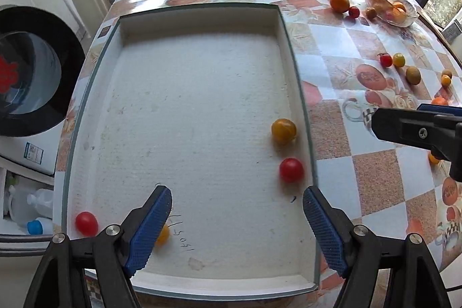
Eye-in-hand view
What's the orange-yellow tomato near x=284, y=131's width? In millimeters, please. around 23 millimeters
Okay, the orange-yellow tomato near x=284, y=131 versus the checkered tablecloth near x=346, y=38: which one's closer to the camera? the orange-yellow tomato
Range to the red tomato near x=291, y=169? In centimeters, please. around 16.0 centimeters
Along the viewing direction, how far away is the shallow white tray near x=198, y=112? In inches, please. around 7.6 inches
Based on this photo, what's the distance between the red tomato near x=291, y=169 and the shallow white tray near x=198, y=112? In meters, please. around 0.100 meters
